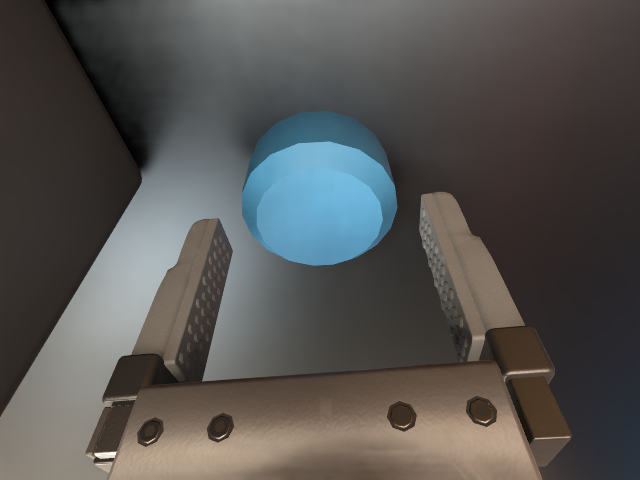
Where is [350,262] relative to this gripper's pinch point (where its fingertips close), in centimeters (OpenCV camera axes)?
(1.5, 1.7, 5.2)

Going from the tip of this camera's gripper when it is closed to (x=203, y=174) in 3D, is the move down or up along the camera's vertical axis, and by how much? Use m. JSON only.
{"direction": "up", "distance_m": 0.020}

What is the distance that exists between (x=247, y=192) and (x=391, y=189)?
0.05 metres

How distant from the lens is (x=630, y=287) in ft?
0.65

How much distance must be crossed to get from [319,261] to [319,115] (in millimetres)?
53

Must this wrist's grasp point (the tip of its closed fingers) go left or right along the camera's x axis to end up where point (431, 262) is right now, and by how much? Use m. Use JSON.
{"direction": "right", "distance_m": 0.035}

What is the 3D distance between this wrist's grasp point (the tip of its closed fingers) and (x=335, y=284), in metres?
0.07

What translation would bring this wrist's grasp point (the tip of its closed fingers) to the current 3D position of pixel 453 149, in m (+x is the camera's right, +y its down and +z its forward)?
(0.051, -0.029, 0.010)

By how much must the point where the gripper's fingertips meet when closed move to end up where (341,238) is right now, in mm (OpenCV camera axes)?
(7, 5, 3)

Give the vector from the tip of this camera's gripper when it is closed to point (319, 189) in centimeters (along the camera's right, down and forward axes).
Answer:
(0.0, -1.0, -1.2)

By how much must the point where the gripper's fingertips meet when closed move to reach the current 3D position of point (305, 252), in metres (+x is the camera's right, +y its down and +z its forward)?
(-0.006, 0.010, 0.007)

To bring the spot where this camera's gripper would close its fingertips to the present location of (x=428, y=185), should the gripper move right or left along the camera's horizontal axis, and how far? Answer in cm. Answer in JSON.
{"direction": "right", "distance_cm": 4.4}

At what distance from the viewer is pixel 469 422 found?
5.9cm

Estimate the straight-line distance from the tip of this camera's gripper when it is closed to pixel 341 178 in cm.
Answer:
2.1

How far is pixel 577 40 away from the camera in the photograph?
114 millimetres

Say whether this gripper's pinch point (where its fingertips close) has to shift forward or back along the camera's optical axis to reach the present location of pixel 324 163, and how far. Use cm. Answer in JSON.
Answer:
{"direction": "back", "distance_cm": 1.8}

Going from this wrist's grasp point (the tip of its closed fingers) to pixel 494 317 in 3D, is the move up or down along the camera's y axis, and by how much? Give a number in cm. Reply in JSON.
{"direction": "down", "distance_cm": 2.3}

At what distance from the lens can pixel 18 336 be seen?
0.08 m

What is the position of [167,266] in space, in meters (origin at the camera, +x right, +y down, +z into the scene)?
(-0.076, 0.013, 0.183)

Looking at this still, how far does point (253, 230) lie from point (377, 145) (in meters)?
0.05
